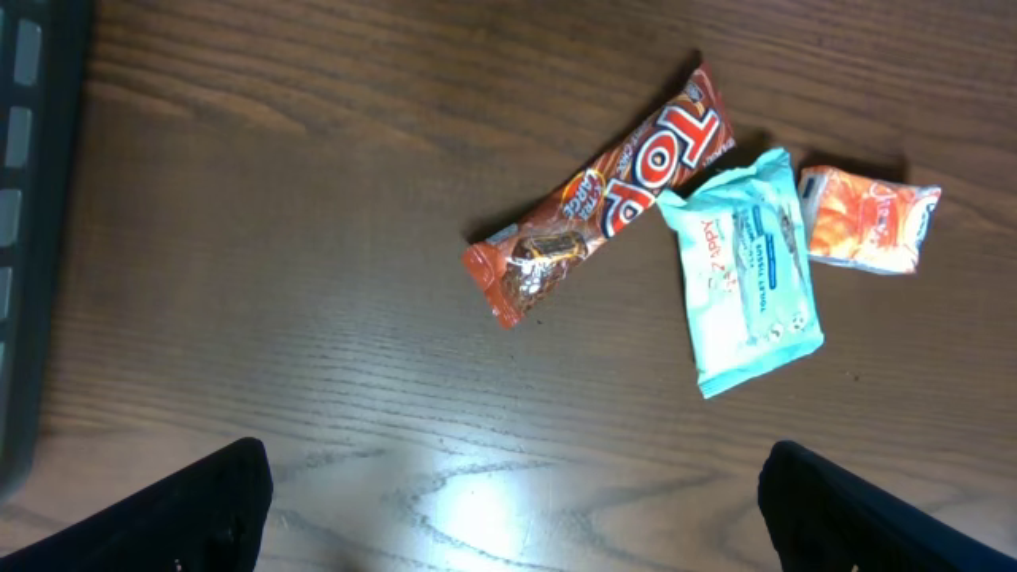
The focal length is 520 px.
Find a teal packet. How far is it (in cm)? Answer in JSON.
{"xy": [736, 223], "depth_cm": 27.9}
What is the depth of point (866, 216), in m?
0.288
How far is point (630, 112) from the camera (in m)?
0.300
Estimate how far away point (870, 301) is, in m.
0.332
